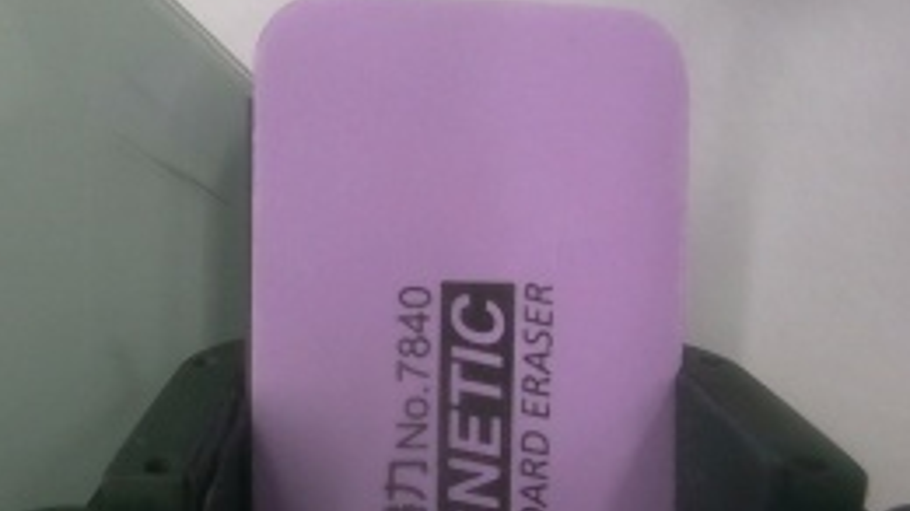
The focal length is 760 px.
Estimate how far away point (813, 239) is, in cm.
15.3
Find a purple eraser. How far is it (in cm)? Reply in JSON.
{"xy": [474, 124], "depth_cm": 7.8}
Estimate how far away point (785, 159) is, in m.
0.161
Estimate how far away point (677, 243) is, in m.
0.081
